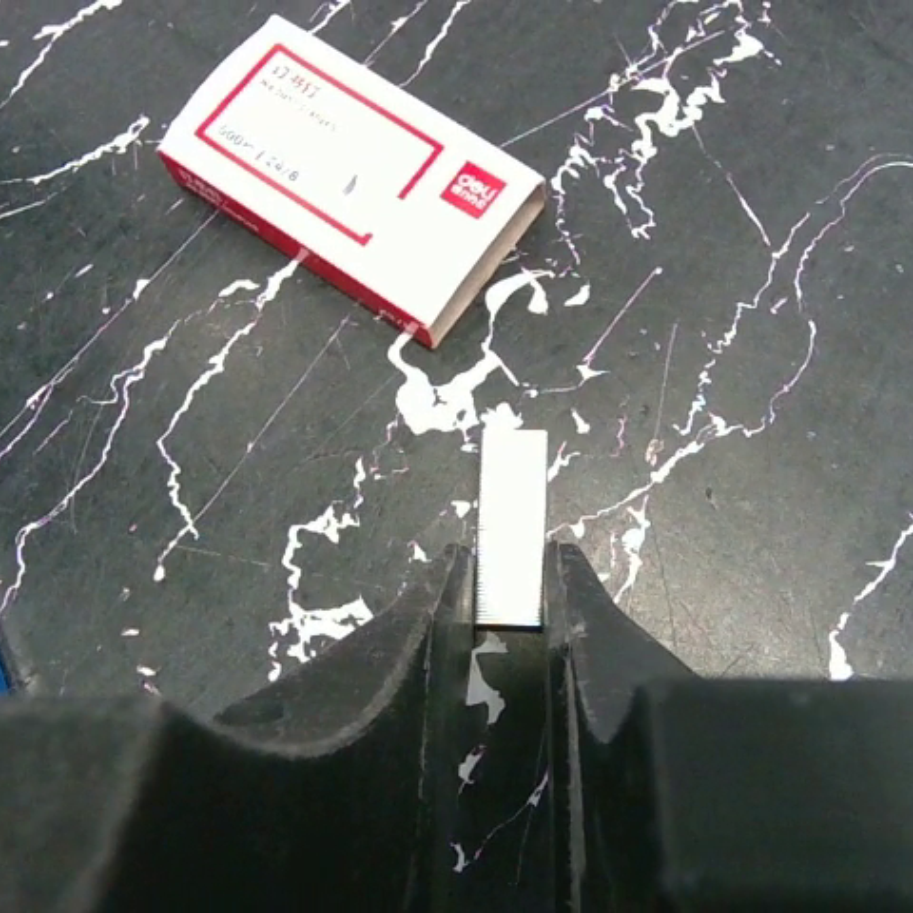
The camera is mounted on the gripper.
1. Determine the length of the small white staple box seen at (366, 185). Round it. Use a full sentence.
The real-world length of the small white staple box seen at (366, 185) comes to approximately 7 cm.
